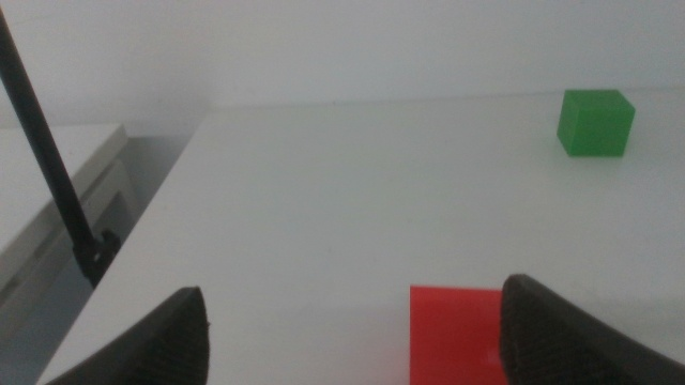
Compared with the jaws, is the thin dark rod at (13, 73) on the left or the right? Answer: Left.
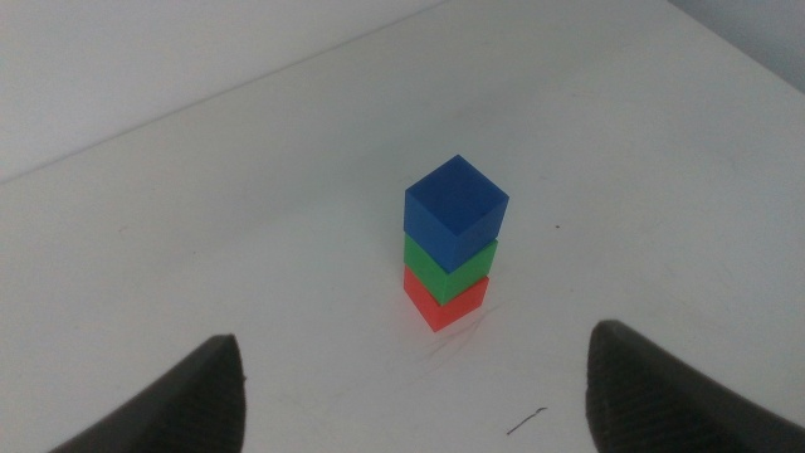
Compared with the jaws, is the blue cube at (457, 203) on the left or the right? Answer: Right.
